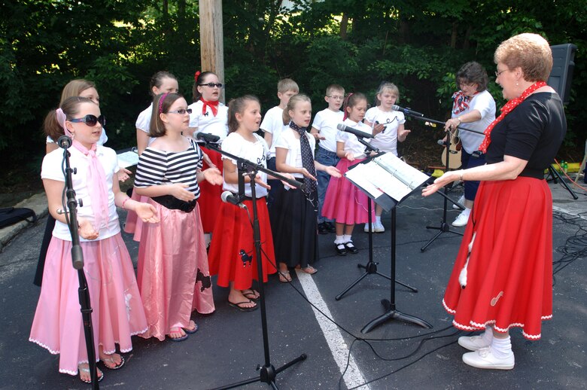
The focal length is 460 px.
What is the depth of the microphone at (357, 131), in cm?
359.6
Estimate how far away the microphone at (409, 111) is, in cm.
459.0
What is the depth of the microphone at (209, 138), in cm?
265.8
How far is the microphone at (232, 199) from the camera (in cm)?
258.2
